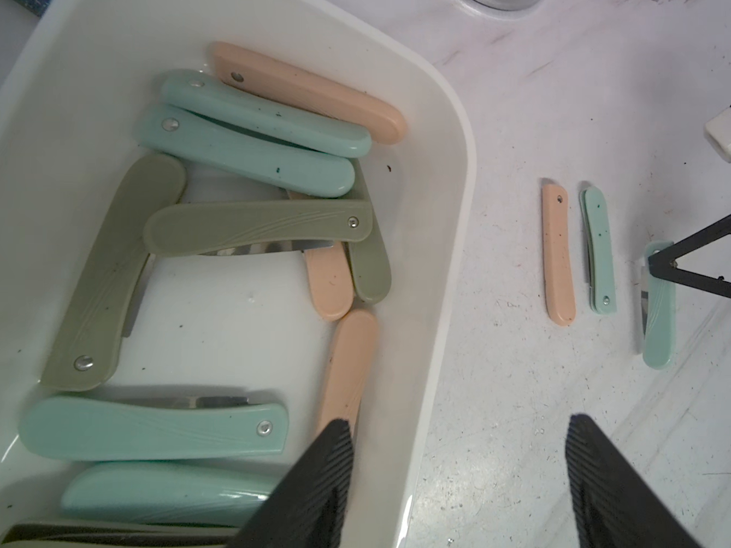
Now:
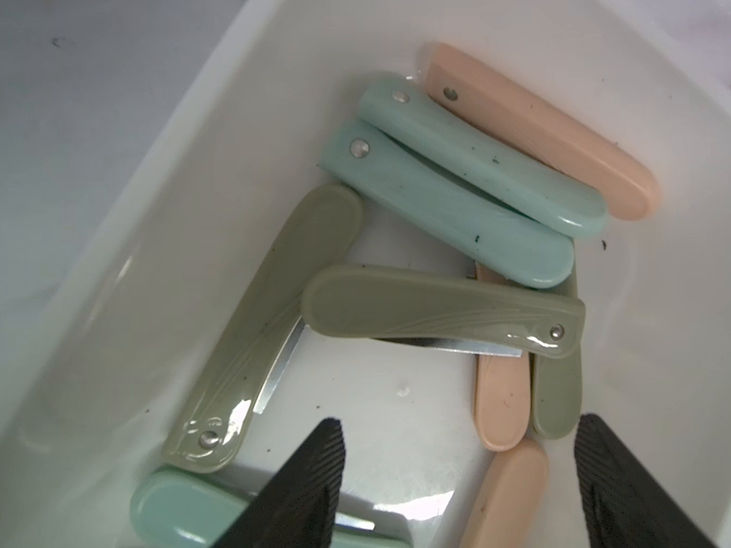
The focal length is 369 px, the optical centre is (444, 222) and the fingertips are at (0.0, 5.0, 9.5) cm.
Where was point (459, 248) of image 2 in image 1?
[267, 181]
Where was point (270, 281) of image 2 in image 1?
[113, 231]
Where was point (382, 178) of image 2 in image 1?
[194, 143]
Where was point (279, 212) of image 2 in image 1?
[110, 181]
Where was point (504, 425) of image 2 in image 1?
[334, 299]
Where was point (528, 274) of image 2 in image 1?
[322, 188]
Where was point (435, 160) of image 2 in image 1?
[233, 123]
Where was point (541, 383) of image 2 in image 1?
[356, 264]
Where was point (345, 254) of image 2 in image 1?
[175, 201]
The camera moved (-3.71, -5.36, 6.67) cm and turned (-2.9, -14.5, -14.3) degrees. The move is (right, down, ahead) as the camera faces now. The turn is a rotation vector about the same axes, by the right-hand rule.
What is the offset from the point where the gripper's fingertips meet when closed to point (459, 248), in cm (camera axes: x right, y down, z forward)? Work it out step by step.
Same point in image 1: (267, 181)
Lens distortion: small
With the camera's turn undone = (267, 181) rotated by (2.9, 14.5, 14.3) degrees = (386, 137)
Shift in y = 137 - 248 = -111 px
Pixels from centre = 137 - 222 = -85 px
Depth = (focal length * move down - pixels from centre * move ahead) / shift = (369 * (-5.36) - (-85) * 6.67) / (-111) = (-1977.84 - (-566.95)) / (-111) = -1410.89 / (-111) = 12.7 cm
Right of the camera = (x - centre x) * depth / focal length = (459 - 444) * 12.7 / 369 = 0.5 cm
Down from the camera = (y - centre y) * depth / focal length = (248 - 222) * 12.7 / 369 = 0.9 cm
Offset = (right, down, depth) - fingertips = (0.5, 0.9, 12.7) - (0.0, 5.0, 9.5) = (0.5, -4.1, 3.2) cm
Is that point where the fingertips would close? no
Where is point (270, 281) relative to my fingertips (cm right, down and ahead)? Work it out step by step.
Same point in image 1: (113, 231)
Lens distortion: small
With the camera's turn undone = (113, 231) rotated by (2.9, 14.5, 14.3) degrees = (259, 154)
Shift in y = 154 - 281 = -127 px
Pixels from centre = 154 - 222 = -68 px
Depth = (focal length * move down - pixels from centre * move ahead) / shift = (369 * (-5.36) - (-68) * 6.67) / (-127) = (-1977.84 - (-453.56)) / (-127) = -1524.28 / (-127) = 12.0 cm
Right of the camera = (x - centre x) * depth / focal length = (270 - 444) * 12.0 / 369 = -5.7 cm
Down from the camera = (y - centre y) * depth / focal length = (281 - 222) * 12.0 / 369 = 1.9 cm
Offset = (right, down, depth) - fingertips = (-5.7, 1.9, 12.0) - (0.0, 5.0, 9.5) = (-5.7, -3.1, 2.5) cm
Is that point where the fingertips would close? no
